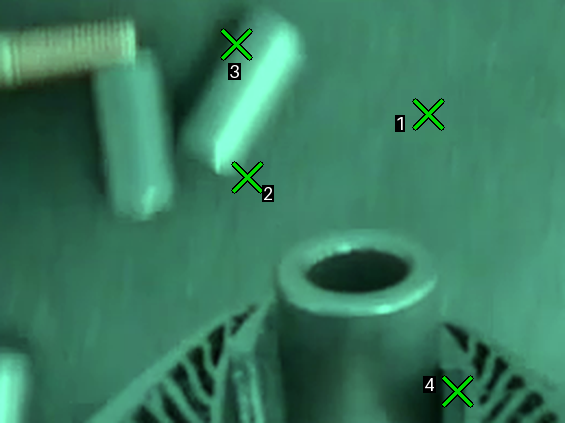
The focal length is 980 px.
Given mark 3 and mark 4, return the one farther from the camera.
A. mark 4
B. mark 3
B.
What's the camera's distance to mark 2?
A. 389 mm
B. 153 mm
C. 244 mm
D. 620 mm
C.
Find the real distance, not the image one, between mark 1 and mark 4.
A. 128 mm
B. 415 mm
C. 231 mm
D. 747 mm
A.
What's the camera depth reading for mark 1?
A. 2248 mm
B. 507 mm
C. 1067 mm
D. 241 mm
D.
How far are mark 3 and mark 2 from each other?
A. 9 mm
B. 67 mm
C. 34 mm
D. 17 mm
C.
